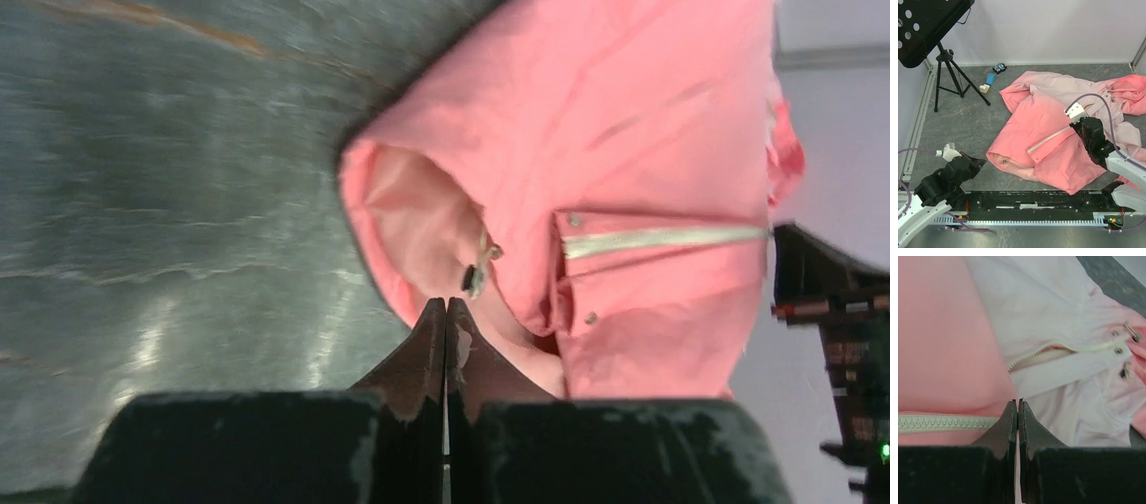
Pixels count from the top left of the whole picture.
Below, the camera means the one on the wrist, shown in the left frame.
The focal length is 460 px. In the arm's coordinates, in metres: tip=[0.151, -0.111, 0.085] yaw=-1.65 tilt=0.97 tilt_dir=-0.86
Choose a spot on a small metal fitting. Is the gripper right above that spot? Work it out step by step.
Small metal fitting: pixel (478, 267)
Where the gripper would land: (319, 263)
Gap right in the picture ~ 0.080 m
Gap up in the picture ~ -0.014 m
Picture right, in the arm's axes = (cos(yaw), sin(yaw)) = (cos(-1.65), sin(-1.65)) = (-0.079, -0.997)
Picture up, in the arm's axes = (-sin(yaw), cos(yaw)) = (0.997, -0.079)
Move = gap right * picture right + gap up * picture up = 0.080 * (-0.079, -0.997) + (-0.014) * (0.997, -0.079) = (-0.020, -0.079) m
Goal = tip + move = (0.151, -0.111) + (-0.020, -0.079) = (0.131, -0.190) m
Length of the move = sqrt((-0.020)**2 + (-0.079)**2) = 0.081 m
Lined up (within 0.02 m)? 0.081 >= 0.02, so no
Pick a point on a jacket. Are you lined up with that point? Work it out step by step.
Jacket: pixel (630, 126)
Where the gripper would land: (319, 263)
Gap right in the picture ~ 0.222 m
Gap up in the picture ~ 0.061 m
Picture right, in the arm's axes = (cos(yaw), sin(yaw)) = (cos(-1.65), sin(-1.65)) = (-0.079, -0.997)
Picture up, in the arm's axes = (-sin(yaw), cos(yaw)) = (0.997, -0.079)
Move = gap right * picture right + gap up * picture up = 0.222 * (-0.079, -0.997) + 0.061 * (0.997, -0.079) = (0.043, -0.226) m
Goal = tip + move = (0.151, -0.111) + (0.043, -0.226) = (0.194, -0.337) m
Length of the move = sqrt(0.043**2 + (-0.226)**2) = 0.230 m
Lined up (within 0.02 m)? 0.230 >= 0.02, so no
